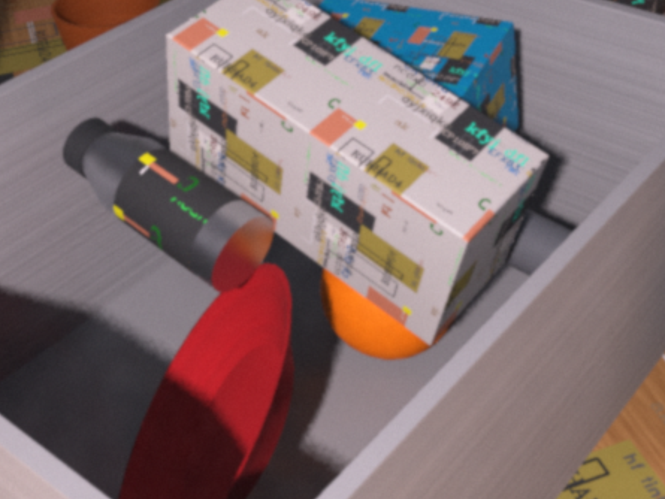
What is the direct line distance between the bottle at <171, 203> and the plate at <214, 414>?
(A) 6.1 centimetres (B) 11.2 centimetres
B
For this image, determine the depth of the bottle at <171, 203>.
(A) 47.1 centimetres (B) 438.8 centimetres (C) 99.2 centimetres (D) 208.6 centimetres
A
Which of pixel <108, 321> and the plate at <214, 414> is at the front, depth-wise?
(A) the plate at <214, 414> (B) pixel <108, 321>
A
